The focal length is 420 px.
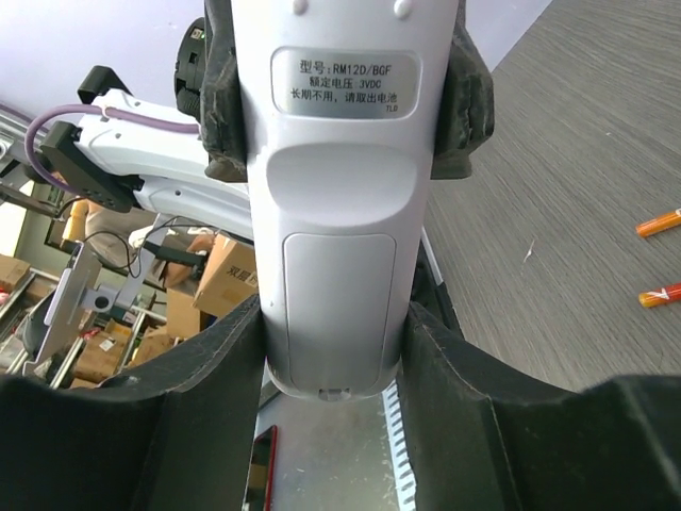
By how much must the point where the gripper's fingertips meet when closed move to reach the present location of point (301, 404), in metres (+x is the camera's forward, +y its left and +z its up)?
(0.487, 0.059, -0.210)

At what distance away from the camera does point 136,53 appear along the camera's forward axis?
607mm

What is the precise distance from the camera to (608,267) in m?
0.32

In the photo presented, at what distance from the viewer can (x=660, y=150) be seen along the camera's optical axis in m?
0.32

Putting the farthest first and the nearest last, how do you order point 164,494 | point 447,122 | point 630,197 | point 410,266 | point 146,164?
point 146,164, point 630,197, point 410,266, point 447,122, point 164,494

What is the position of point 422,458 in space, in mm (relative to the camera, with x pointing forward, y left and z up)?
(98, -19, -48)

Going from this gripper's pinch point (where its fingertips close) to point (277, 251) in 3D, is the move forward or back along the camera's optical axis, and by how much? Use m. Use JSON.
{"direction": "back", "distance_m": 0.046}

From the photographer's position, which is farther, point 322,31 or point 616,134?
point 616,134

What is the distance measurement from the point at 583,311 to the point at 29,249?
4.63m

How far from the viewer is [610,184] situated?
34.6 cm

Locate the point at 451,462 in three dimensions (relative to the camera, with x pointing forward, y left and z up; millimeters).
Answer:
(73, -19, -37)

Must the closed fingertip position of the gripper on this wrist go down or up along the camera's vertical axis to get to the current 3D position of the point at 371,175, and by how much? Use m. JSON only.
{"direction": "up", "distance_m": 0.036}

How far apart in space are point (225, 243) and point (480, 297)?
0.69 metres

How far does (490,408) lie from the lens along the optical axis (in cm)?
5.5

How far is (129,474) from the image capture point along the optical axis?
0.05 m

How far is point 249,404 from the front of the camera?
0.11 metres

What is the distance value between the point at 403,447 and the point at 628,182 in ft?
1.03

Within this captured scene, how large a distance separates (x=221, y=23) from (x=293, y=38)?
0.03 meters

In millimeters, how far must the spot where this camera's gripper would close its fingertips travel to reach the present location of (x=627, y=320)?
248

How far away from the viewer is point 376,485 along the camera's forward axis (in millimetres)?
426

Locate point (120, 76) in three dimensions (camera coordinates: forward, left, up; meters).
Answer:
(0.630, 0.338, 0.273)

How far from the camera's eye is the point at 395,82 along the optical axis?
0.08 metres

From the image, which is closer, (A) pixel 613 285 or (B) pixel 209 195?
(A) pixel 613 285

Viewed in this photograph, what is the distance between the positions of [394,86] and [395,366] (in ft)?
0.28

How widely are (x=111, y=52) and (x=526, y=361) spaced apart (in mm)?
679

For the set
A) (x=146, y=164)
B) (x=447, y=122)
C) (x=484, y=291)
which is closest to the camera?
(x=447, y=122)
